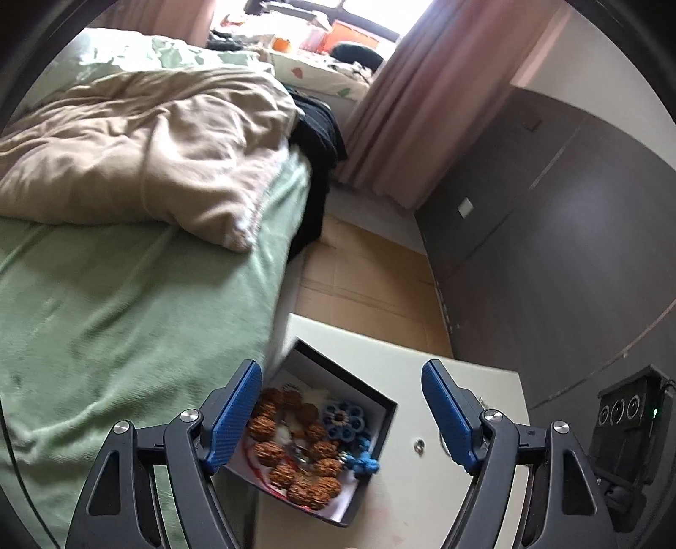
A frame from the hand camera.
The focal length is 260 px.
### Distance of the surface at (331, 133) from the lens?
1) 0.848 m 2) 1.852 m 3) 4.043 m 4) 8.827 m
1

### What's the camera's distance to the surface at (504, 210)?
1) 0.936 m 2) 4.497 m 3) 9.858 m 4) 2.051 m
1

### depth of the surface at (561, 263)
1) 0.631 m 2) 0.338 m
1

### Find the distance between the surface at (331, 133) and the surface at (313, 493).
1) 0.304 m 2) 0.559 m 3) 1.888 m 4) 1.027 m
4

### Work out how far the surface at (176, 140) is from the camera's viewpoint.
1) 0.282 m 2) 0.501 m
1

